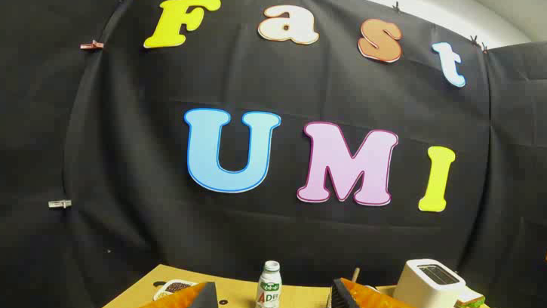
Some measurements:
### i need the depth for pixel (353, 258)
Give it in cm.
75.5 cm

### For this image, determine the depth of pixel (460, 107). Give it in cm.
82.8 cm

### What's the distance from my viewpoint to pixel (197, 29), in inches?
32.8 in

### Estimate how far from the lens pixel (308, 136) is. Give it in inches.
31.9 in

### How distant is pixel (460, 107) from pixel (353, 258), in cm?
87.3 cm

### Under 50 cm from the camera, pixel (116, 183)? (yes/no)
No

